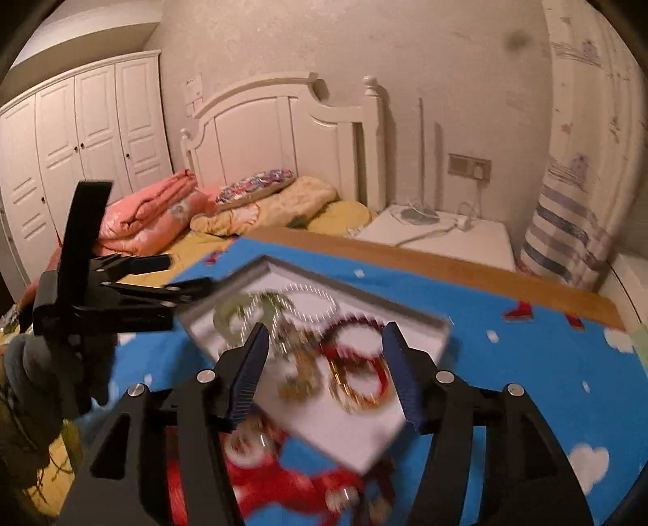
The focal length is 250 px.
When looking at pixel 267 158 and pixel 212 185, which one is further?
pixel 212 185

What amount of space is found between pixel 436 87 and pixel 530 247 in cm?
65.3

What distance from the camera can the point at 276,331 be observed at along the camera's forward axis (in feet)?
0.85

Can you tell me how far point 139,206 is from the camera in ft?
2.80

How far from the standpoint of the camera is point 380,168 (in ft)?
3.10

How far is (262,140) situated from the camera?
3.868ft

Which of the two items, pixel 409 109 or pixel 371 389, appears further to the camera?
pixel 409 109

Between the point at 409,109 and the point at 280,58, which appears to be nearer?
the point at 409,109

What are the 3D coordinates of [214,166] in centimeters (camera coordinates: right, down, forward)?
(-75.8, -68.8, 148.4)

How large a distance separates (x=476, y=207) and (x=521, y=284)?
68.4 cm

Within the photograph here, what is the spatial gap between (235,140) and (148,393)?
4.973 feet

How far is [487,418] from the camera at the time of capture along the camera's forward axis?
6.1 cm

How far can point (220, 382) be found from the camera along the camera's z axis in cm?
7.6

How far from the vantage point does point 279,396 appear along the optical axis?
8.18 inches

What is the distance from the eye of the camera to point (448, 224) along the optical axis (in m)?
0.81

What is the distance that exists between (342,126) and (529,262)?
33.84 inches

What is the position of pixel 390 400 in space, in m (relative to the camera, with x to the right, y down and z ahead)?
(0.056, 0.117, 0.191)

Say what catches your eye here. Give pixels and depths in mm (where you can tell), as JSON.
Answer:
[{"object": "striped curtain", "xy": [574, 202]}, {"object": "tray", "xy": [425, 340], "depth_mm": 241}, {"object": "white nightstand", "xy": [472, 244], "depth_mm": 686}, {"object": "folded pink quilt", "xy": [149, 218], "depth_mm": 882}]
